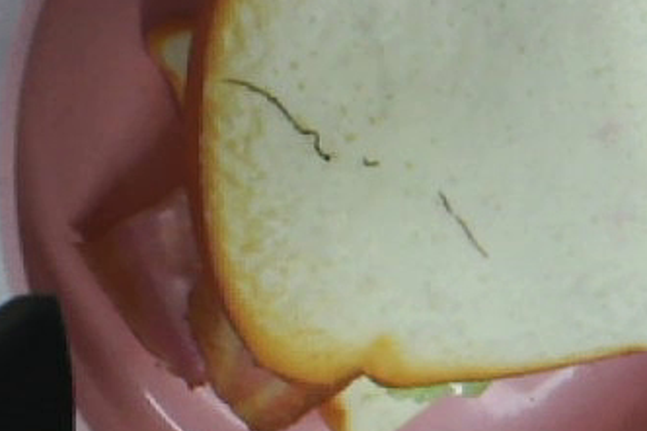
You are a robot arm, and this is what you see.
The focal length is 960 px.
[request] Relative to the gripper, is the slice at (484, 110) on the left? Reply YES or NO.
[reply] NO
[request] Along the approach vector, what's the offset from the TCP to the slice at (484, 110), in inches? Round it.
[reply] Something like 3 inches.
